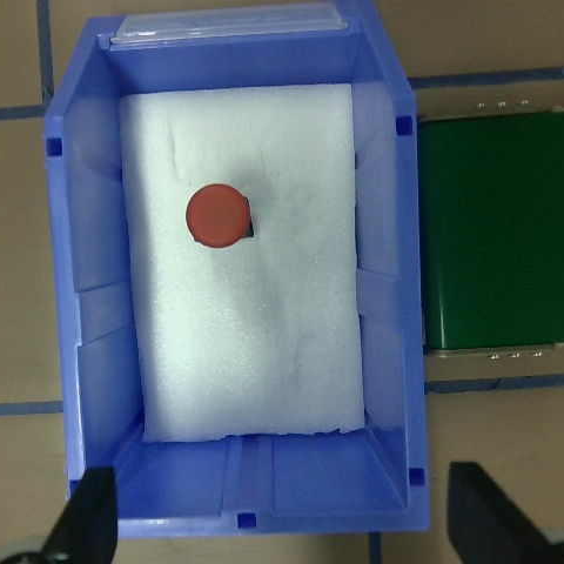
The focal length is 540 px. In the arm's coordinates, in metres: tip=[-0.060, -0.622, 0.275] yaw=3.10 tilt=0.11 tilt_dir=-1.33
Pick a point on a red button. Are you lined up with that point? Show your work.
Red button: at (217, 214)
Spot straight below the gripper: (266, 359)
Gap right in the picture ≈ -0.028 m
Gap up in the picture ≈ 0.099 m
Picture right, in the arm's axes = (cos(yaw), sin(yaw)) = (cos(3.10), sin(3.10)) = (-0.999, 0.042)
Picture up, in the arm's axes = (-sin(yaw), cos(yaw)) = (-0.042, -0.999)
Move = gap right × picture right + gap up × picture up = -0.028 × (-0.999, 0.042) + 0.099 × (-0.042, -0.999) = (0.024, -0.100) m
Goal = tip + move = (-0.060, -0.622) + (0.024, -0.100) = (-0.036, -0.722) m
Distance to move = √(0.024² + (-0.100)²) = 0.103 m
Lined up (within 0.02 m)? 0.103 ≥ 0.02, so no
